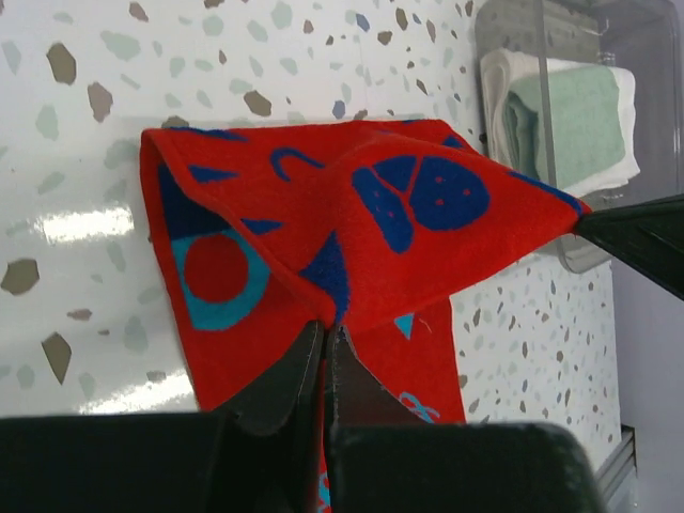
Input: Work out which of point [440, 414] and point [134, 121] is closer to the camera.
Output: I'd say point [134, 121].
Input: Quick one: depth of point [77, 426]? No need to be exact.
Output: I'd say 33mm.
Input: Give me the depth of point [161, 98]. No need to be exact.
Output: I'd say 248mm.
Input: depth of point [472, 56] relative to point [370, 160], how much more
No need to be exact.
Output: Point [472, 56] is 184mm farther back.
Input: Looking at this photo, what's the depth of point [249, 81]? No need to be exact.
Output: Roughly 282mm from the viewpoint.
